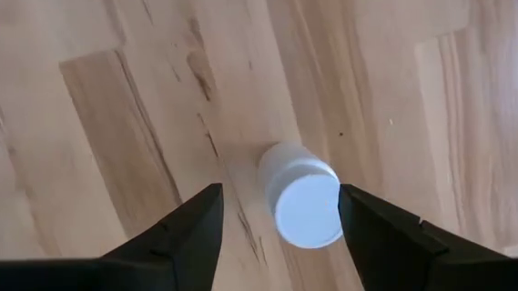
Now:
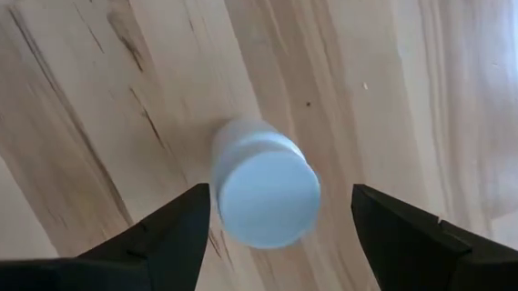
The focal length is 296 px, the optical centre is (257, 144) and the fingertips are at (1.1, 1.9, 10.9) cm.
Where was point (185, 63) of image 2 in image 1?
[243, 95]
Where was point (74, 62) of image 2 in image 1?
[158, 91]
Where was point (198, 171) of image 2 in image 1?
[246, 184]
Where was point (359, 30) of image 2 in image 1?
[387, 73]
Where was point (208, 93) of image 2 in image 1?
[260, 120]
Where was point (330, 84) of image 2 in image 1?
[361, 118]
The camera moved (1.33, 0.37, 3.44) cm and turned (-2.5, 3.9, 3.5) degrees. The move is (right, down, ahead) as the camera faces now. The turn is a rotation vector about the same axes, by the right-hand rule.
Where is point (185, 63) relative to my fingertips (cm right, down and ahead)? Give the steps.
Same point in image 1: (243, 95)
Lens distortion: small
Corrected for the turn = (243, 95) rotated by (2.5, -3.9, -3.5) degrees = (219, 83)
Disparity in x = 219 − 185 = 34 px
Pixels from centre = 219 − 257 = -38 px
Depth = (focal length × move right − pixels from centre × move ahead) ÷ disparity = (296 × 1.33 − (-38) × 3.44) ÷ 34 = (393.68 − (-130.72)) ÷ 34 = 524.4 ÷ 34 = 15.4 cm
Right of the camera = (x − centre x) × depth ÷ focal length = (185 − 257) × 15.4 ÷ 296 = -3.7 cm
Down from the camera = (y − centre y) × depth ÷ focal length = (63 − 144) × 15.4 ÷ 296 = -4.2 cm
Offset = (right, down, depth) − fingertips = (-3.7, -4.2, 15.4) − (1.1, 1.9, 10.9) = (-4.8, -6.1, 4.5) cm
Would closing now pinch that exact spot? no
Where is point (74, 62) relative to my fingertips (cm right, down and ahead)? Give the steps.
Same point in image 1: (158, 91)
Lens distortion: small
Corrected for the turn = (158, 91) rotated by (2.5, -3.9, -3.5) degrees = (130, 83)
Disparity in x = 130 − 74 = 56 px
Pixels from centre = 130 − 257 = -127 px
Depth = (focal length × move right − pixels from centre × move ahead) ÷ disparity = (296 × 1.33 − (-127) × 3.44) ÷ 56 = (393.68 − (-436.88)) ÷ 56 = 830.56 ÷ 56 = 14.8 cm
Right of the camera ≈ -9.3 cm
Down from the camera ≈ -4.2 cm
Offset = (right, down, depth) − fingertips = (-9.3, -4.2, 14.8) − (1.1, 1.9, 10.9) = (-10.4, -6.1, 3.9) cm
Would closing now pinch that exact spot? no
